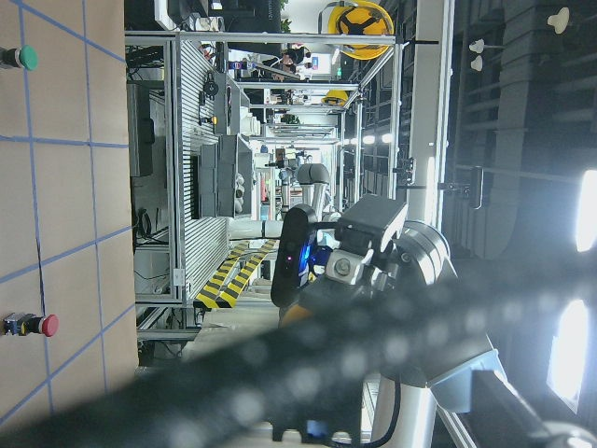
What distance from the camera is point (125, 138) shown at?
1.193 meters

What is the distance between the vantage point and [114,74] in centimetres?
112.2

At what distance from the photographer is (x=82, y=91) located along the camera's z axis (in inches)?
38.47

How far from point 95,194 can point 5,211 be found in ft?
1.006

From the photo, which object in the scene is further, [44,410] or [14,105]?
[44,410]

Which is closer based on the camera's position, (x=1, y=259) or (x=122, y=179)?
(x=1, y=259)

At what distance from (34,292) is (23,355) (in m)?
0.113

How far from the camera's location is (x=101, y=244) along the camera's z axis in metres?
1.067

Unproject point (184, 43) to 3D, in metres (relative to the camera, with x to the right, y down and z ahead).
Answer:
(-0.488, -0.720, 1.748)

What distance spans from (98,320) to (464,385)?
0.954m

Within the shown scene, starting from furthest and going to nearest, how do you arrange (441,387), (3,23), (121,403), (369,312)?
(3,23)
(441,387)
(369,312)
(121,403)

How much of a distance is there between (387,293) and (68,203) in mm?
961

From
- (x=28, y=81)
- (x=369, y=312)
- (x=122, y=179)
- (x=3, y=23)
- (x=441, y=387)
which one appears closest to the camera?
(x=369, y=312)

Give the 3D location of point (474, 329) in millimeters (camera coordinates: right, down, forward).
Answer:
(50, 32, 129)

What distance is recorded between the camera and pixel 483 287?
0.563ft

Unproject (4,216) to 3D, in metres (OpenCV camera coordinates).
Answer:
(-0.509, -0.011, 0.732)

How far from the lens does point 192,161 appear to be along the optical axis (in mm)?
1908

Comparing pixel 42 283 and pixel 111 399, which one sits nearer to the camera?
pixel 111 399

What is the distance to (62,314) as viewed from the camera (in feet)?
2.970

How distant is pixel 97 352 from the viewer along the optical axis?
1048 mm

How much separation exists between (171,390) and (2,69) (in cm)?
85.1

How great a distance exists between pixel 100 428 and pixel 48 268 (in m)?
0.906

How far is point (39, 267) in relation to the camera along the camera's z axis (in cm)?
82.9
